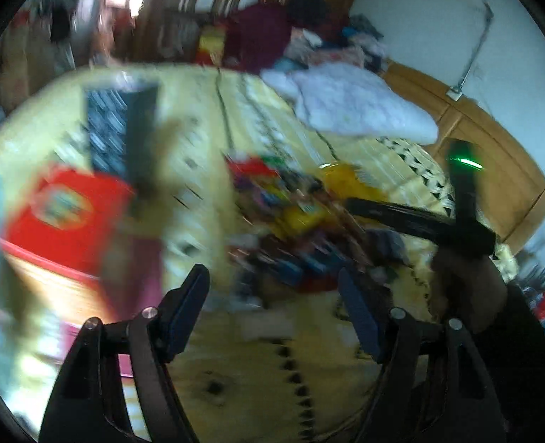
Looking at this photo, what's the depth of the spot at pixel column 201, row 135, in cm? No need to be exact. 48 centimeters
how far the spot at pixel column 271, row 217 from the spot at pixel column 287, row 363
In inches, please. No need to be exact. 8 inches
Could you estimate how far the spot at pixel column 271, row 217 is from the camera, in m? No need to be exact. 0.34 meters
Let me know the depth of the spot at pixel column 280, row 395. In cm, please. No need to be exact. 18 centimeters
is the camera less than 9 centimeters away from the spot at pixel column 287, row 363 no
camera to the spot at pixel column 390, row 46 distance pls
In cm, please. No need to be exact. 109 centimeters
